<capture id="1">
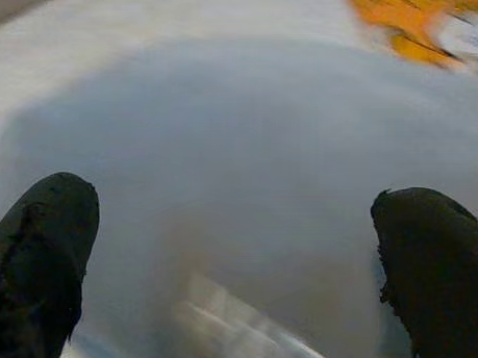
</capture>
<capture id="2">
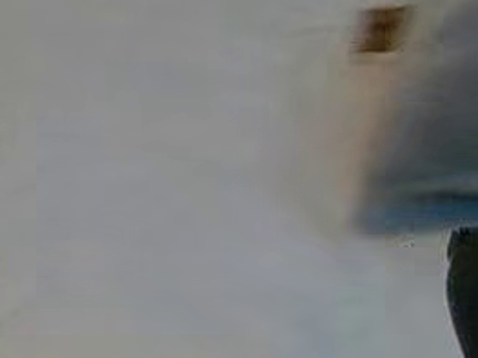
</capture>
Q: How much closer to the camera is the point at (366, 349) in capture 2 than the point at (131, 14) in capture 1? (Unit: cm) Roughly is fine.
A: 46 cm.
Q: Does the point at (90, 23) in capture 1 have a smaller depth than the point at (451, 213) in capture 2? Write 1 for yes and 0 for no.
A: 0
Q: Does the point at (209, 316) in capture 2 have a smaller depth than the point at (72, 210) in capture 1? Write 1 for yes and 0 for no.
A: 0
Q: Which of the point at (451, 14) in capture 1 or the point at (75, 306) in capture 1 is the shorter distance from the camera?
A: The point at (75, 306) in capture 1.
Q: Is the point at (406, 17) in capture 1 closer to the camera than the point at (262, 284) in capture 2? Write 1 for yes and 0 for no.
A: 0
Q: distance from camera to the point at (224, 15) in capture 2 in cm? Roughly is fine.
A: 64 cm.
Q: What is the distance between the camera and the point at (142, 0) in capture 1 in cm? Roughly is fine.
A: 86 cm.
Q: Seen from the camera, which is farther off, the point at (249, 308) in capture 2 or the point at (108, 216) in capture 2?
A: The point at (108, 216) in capture 2.
